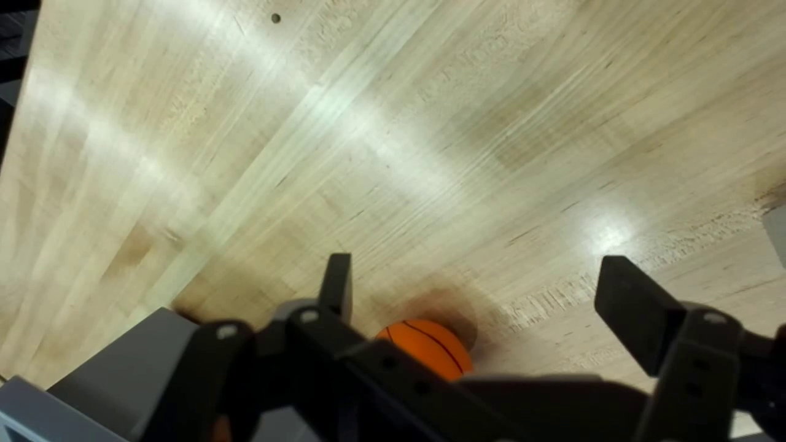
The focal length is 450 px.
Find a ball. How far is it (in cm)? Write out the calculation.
Location: (427, 345)
Edge pixels: (395, 322), (472, 369)
Span in the image = sqrt((472 - 395)**2 + (369 - 322)**2) = 90 px
Real span ~ 6.7 cm
Depth = focal length * real span / span in the image = 450 * 6.7 / 90 = 33.5 cm
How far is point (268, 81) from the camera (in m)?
0.316
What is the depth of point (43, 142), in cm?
43.5
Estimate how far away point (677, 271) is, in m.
0.283
